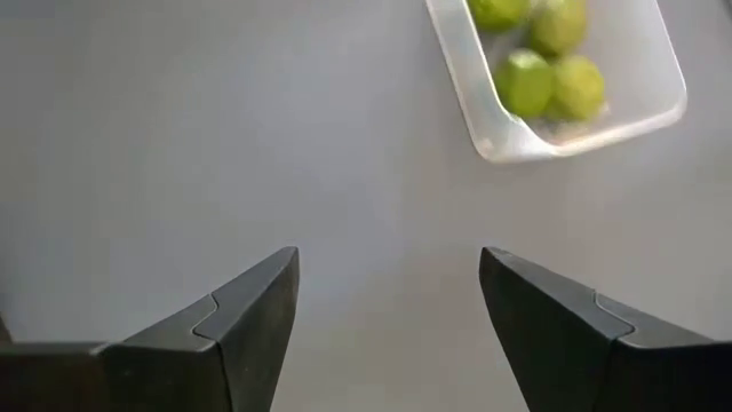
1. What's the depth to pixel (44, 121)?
0.259 m
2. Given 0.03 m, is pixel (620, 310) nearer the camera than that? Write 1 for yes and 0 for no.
0
